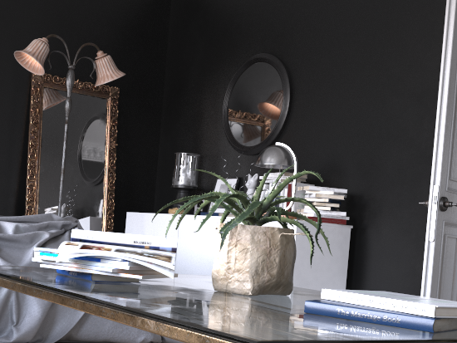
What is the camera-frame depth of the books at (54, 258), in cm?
216.2
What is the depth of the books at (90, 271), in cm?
212.4
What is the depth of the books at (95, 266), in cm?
215.6
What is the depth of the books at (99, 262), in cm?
214.3
